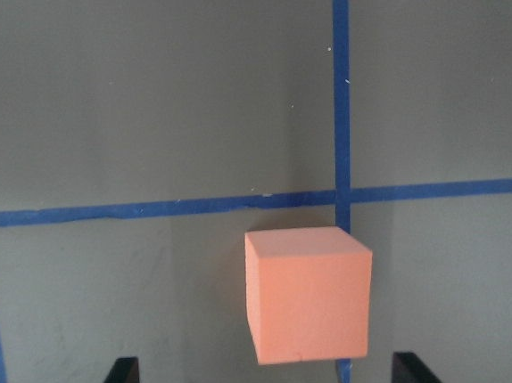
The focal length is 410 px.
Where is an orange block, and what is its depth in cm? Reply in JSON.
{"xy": [308, 275], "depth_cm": 21.8}
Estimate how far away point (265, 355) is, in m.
0.225
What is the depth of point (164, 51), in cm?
24.8
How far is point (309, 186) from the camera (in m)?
0.269
